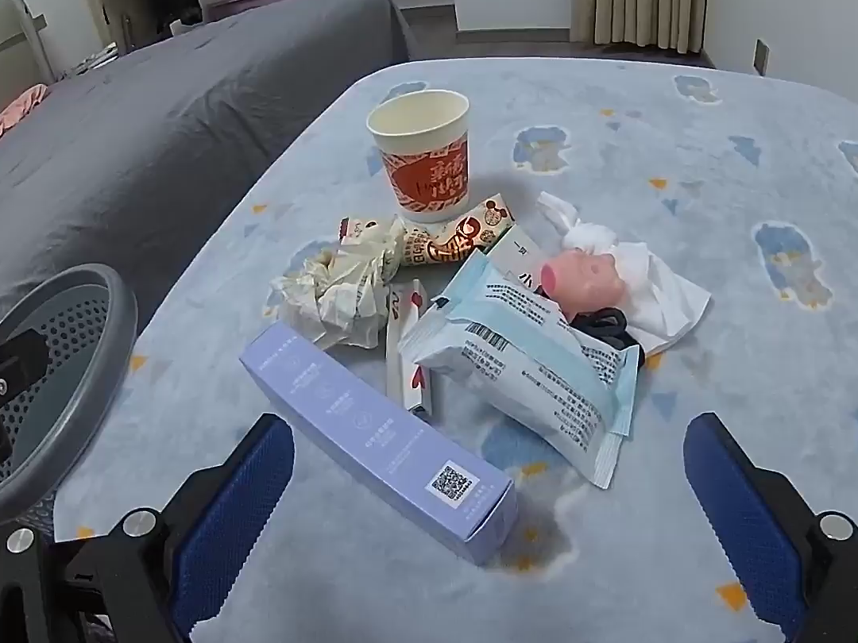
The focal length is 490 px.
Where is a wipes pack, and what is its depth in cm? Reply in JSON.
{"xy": [488, 333], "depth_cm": 21.6}
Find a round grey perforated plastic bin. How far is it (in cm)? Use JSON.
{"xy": [82, 311], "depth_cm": 37.3}
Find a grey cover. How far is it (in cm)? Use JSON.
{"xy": [139, 154], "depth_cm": 53.5}
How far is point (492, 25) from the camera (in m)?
1.913
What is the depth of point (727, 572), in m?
0.171
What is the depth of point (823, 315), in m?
0.261
